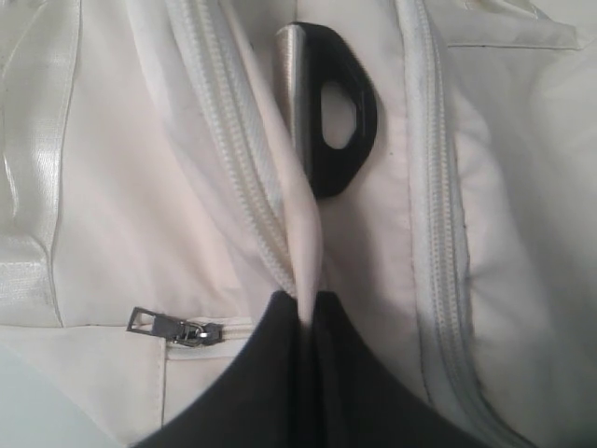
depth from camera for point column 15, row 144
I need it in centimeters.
Depth: 20.8 centimeters.
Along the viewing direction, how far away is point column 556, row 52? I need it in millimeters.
Around 330 millimeters.
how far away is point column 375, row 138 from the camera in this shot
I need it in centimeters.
Its depth is about 13.4 centimeters.
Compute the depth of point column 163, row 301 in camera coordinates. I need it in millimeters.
I'd estimate 202 millimeters.
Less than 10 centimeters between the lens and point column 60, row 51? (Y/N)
N
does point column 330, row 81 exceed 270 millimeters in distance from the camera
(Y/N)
N
